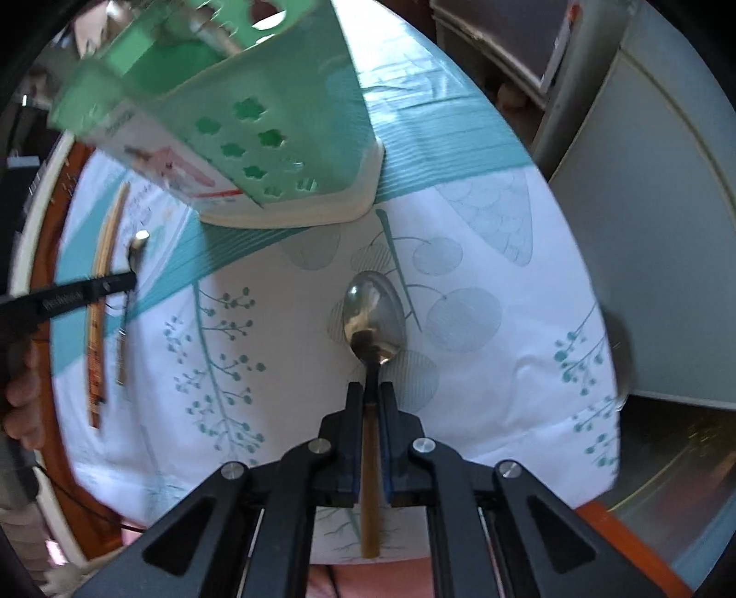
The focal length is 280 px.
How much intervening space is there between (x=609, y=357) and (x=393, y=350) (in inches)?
4.48

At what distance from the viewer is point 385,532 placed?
110mm

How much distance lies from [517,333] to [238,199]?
14.6cm

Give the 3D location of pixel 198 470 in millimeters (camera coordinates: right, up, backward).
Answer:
(-112, -101, -140)

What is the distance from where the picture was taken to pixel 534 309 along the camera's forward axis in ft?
0.38

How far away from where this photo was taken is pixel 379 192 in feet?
0.45

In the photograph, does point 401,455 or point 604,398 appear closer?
point 401,455

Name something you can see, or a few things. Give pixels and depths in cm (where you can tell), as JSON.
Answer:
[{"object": "larger spoon", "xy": [373, 322], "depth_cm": 11.8}, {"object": "grey appliance", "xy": [644, 230]}]

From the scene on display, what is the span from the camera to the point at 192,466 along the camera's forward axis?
0.461 feet

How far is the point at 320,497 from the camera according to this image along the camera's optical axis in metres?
0.06

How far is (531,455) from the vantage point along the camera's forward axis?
10.7 centimetres

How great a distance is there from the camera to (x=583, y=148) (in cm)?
34.5

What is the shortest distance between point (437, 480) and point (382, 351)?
65mm

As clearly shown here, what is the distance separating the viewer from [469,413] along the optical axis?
0.12 metres

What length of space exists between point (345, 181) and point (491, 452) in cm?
14.0

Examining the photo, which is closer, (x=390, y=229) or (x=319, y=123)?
(x=319, y=123)

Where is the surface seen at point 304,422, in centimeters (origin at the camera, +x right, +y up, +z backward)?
(-3.2, -5.2, -13.0)

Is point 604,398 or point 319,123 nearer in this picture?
point 319,123
